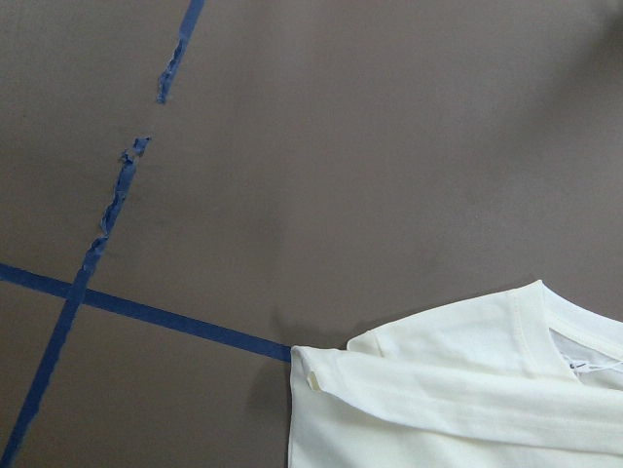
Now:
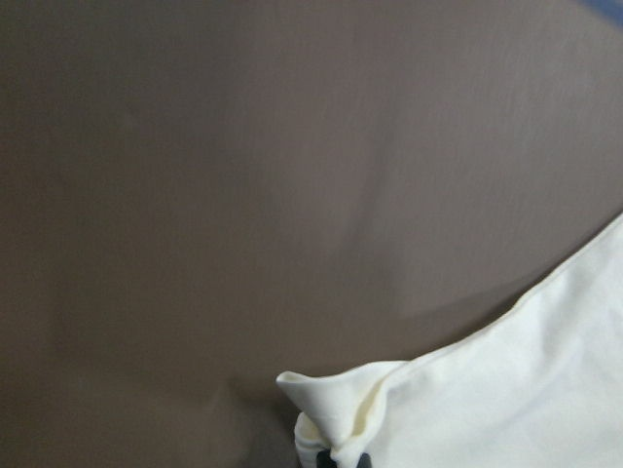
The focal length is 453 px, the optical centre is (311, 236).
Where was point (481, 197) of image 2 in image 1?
out of view
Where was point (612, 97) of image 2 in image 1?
out of view
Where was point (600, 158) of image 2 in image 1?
out of view
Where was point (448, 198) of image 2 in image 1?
out of view
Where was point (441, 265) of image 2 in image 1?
out of view
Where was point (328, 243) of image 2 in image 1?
out of view
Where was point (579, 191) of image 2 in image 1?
out of view
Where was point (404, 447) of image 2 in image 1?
out of view
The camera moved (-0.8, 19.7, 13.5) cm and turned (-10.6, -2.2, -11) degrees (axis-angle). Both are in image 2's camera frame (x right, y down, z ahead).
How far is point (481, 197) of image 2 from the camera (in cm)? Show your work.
Match in image 1: out of view, so can't triangulate
Estimated depth ≈ 17.3 cm
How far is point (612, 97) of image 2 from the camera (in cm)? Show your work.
Match in image 1: out of view, so can't triangulate
Estimated depth ≈ 17.6 cm
